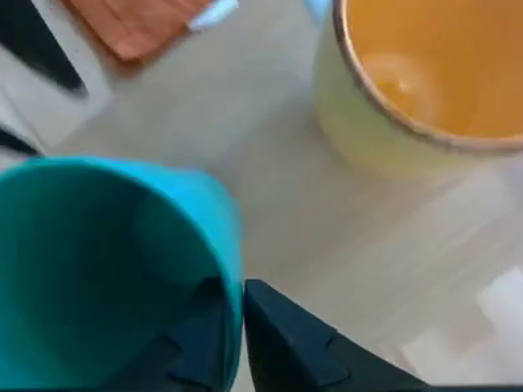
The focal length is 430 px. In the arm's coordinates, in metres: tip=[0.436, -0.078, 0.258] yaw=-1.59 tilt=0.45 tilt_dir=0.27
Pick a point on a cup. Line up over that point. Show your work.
Cup: pixel (38, 331)
Where the gripper would land: (254, 277)
Gap right in the picture ≈ -0.058 m
Gap up in the picture ≈ -0.010 m
Picture right, in the arm's axes = (cos(yaw), sin(yaw)) = (cos(-1.59), sin(-1.59)) = (-0.019, -1.000)
Picture up, in the arm's axes = (-sin(yaw), cos(yaw)) = (1.000, -0.019)
Move = gap right * picture right + gap up * picture up = -0.058 * (-0.019, -1.000) + (-0.010) * (1.000, -0.019) = (-0.009, 0.058) m
Goal = tip + move = (0.436, -0.078) + (-0.009, 0.058) = (0.427, -0.020) m
Distance to move = sqrt((-0.009)^2 + 0.058^2) = 0.059 m
Lined up to begin with (within 0.02 m)? 0.059 >= 0.02, so no
